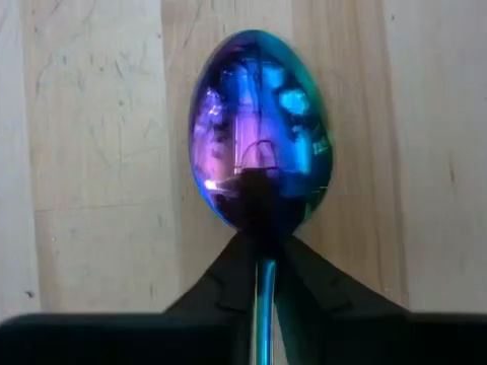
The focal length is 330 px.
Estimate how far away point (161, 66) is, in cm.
10.1
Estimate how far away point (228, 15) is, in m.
0.101
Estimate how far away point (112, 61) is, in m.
0.100
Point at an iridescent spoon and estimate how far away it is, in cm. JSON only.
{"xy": [261, 147], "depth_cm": 8.5}
